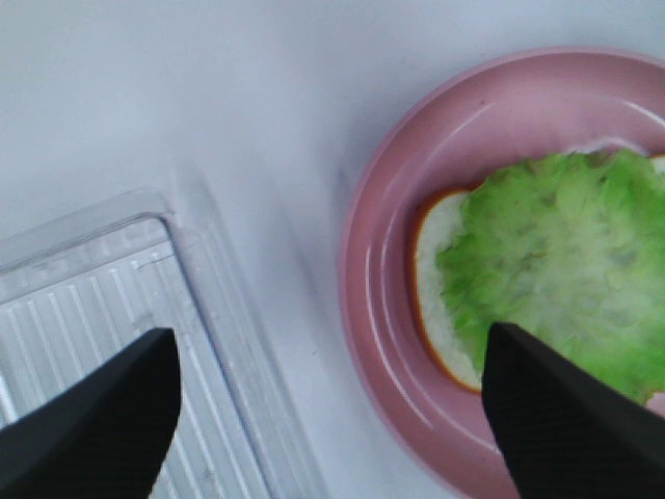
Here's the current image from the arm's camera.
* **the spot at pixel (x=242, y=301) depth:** 25.1 cm
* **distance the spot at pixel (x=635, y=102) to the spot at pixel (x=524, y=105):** 4.7 cm
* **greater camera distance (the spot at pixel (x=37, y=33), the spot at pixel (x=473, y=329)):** the spot at pixel (x=37, y=33)
